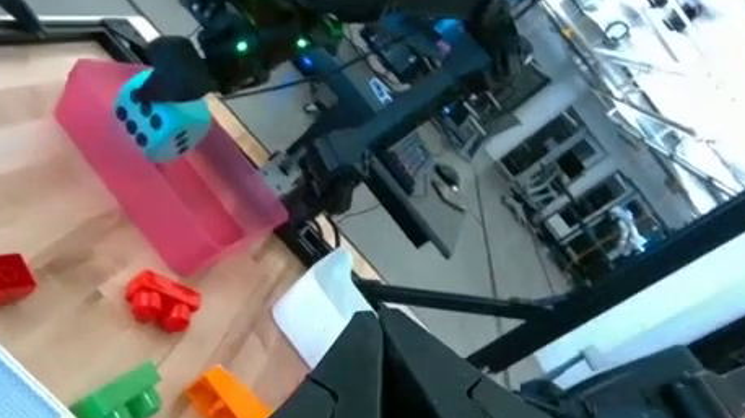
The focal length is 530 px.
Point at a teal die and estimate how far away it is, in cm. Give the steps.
Location: (168, 126)
Opposite edges: (127, 82), (191, 146)
Size in pixels = √((191 − 127)² + (146 − 82)²) = 91 px
Physical size ≈ 9.6 cm
Distance from the camera = focal length × physical size / size in pixels = 530 × 9.6 / 91 = 55.9 cm
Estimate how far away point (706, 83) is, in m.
4.23
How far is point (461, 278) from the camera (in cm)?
379.2
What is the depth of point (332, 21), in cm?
50.5
